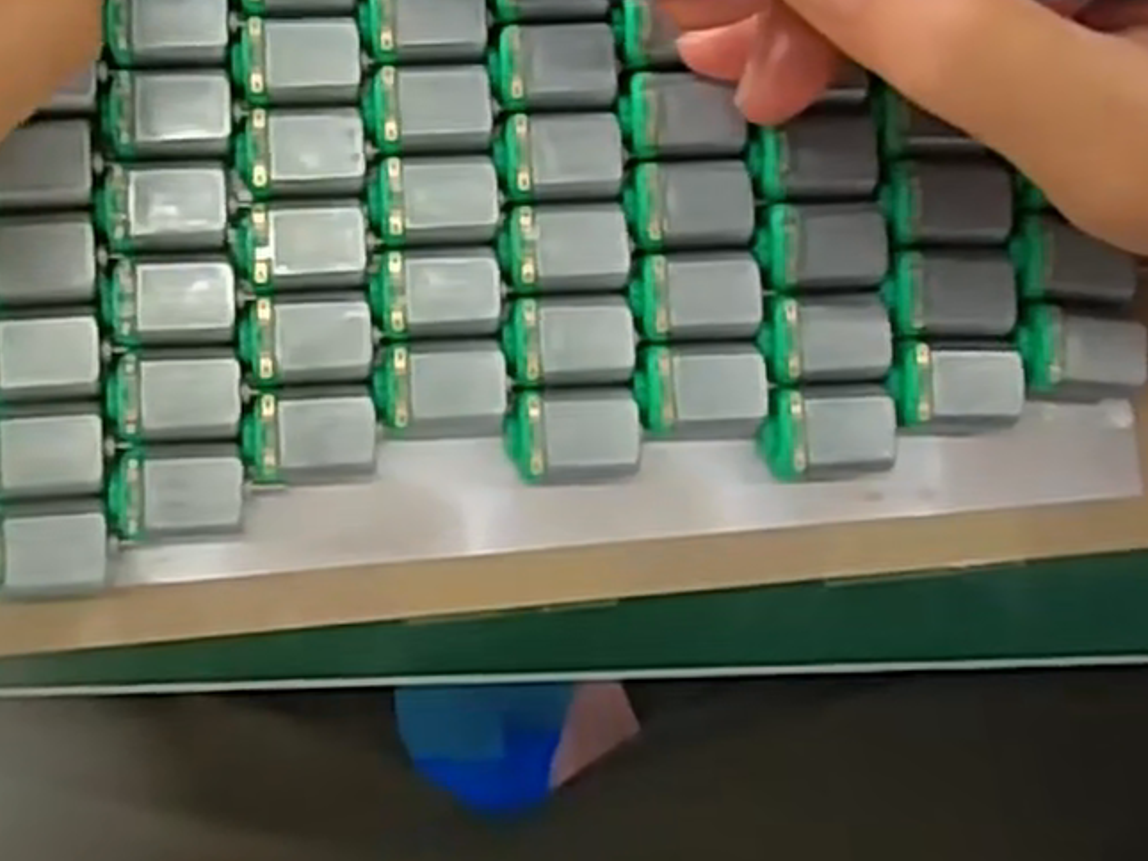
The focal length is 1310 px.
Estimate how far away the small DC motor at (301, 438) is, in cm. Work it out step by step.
Edges: (242, 438), (378, 438)
Real size ~ 2.8 cm
Size in the image = 378 - 242 = 136 px
Depth = focal length * real size / size in the image = 1310 * 2.8 / 136 = 27.0 cm
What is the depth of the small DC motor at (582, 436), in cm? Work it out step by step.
Edges: (505, 436), (642, 436)
Real size ~ 2.9 cm
Size in the image = 642 - 505 = 137 px
Depth = focal length * real size / size in the image = 1310 * 2.9 / 137 = 27.7 cm
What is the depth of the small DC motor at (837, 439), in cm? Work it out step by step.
Edges: (759, 435), (898, 433)
Real size ~ 2.9 cm
Size in the image = sqrt((898 - 759)**2 + (435 - 433)**2) = 139 px
Depth = focal length * real size / size in the image = 1310 * 2.9 / 139 = 27.3 cm
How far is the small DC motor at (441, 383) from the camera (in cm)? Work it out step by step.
Edges: (373, 389), (510, 389)
Real size ~ 2.8 cm
Size in the image = 510 - 373 = 137 px
Depth = focal length * real size / size in the image = 1310 * 2.8 / 137 = 26.8 cm
